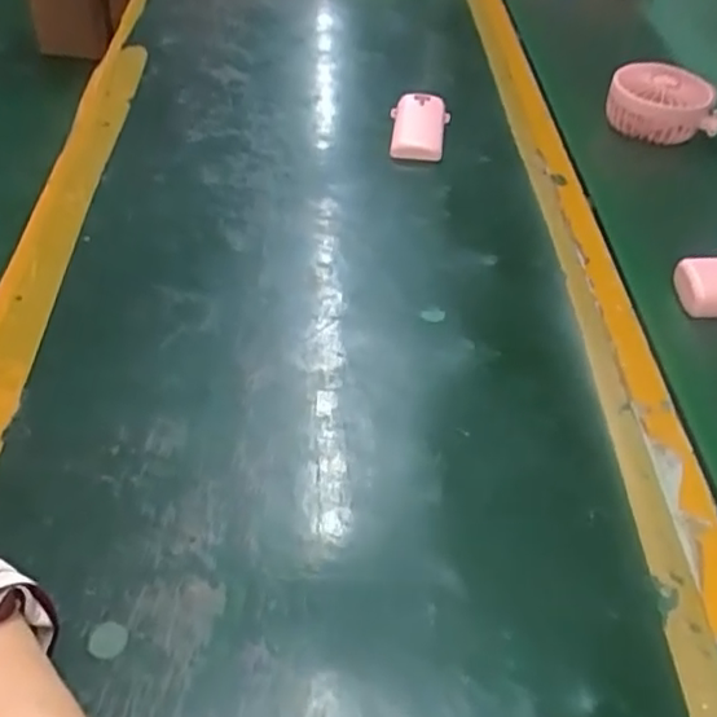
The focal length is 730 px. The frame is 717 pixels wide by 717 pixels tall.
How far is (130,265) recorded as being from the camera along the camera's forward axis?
55.4cm

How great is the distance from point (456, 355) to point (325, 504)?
13.7 cm

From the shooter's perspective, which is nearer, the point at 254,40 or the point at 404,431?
the point at 404,431

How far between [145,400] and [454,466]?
186 mm

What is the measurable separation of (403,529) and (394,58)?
1.909 feet

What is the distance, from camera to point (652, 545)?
377 mm

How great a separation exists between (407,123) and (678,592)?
0.448 meters

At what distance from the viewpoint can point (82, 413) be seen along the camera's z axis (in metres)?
0.431

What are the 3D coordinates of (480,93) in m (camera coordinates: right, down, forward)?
(0.120, -0.260, 0.719)

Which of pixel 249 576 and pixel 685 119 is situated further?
pixel 685 119

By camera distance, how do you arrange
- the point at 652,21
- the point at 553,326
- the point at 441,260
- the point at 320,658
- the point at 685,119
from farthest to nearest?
the point at 652,21, the point at 685,119, the point at 441,260, the point at 553,326, the point at 320,658

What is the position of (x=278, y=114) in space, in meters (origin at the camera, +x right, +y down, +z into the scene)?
(-0.071, -0.218, 0.654)

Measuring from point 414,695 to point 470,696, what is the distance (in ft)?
0.080

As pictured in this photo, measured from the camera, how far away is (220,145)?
2.071 feet

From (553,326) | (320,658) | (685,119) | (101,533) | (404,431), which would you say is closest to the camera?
(320,658)

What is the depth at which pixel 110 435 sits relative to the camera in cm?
41.4

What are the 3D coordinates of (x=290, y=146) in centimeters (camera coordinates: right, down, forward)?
(-5.9, -18.4, 63.8)

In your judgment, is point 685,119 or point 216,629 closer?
point 216,629

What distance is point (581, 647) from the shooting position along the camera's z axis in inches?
13.30

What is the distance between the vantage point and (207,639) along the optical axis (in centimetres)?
33.4

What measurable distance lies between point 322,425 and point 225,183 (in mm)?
261

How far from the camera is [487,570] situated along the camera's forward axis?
0.363m

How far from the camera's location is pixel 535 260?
536mm
